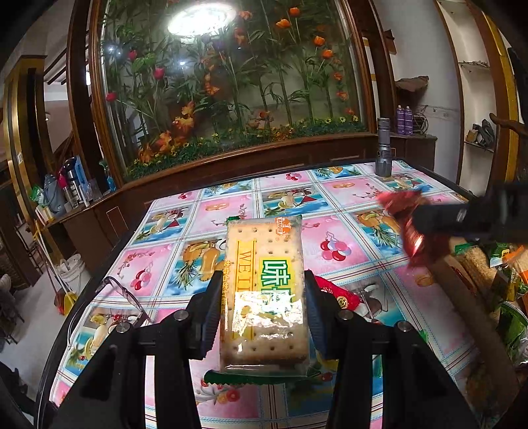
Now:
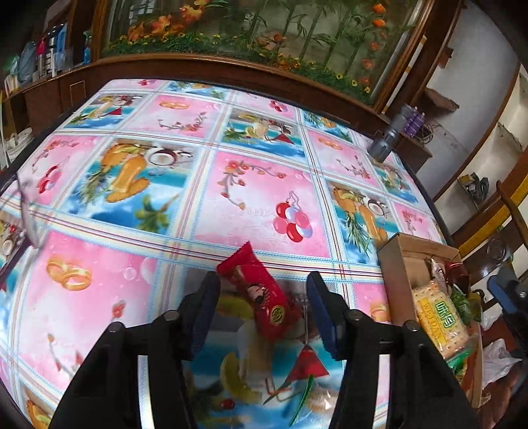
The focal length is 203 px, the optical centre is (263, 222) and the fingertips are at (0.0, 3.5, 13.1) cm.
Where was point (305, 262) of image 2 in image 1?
[352, 270]
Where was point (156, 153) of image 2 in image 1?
[223, 243]
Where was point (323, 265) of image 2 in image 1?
[367, 266]
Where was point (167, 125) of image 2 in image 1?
[220, 223]
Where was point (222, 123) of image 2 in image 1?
[259, 207]
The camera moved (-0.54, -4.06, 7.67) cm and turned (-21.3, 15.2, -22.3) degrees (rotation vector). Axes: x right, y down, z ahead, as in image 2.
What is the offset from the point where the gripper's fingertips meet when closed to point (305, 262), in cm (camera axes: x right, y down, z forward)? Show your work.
Same point in image 1: (352, 270)
Lens distortion: too large to triangulate
Depth ≈ 17.3 cm
Right of the camera ≈ 3.7 cm
Down from the camera ≈ 3.6 cm
Offset = (right, down, depth) - fingertips = (3.7, 3.6, 17.3) - (0.0, 3.5, 13.1) = (3.7, 0.1, 4.2) cm
Would closing now pinch that exact spot? no
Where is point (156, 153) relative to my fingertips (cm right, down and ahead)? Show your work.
Same point in image 1: (223, 243)
Lens distortion: too large to triangulate
Depth ≈ 20.3 cm
Right of the camera ≈ -12.4 cm
Down from the camera ≈ -8.0 cm
Offset = (right, down, depth) - fingertips = (-12.4, -8.0, 20.3) - (0.0, 3.5, 13.1) = (-12.4, -11.5, 7.2) cm
Would closing now pinch that exact spot? no
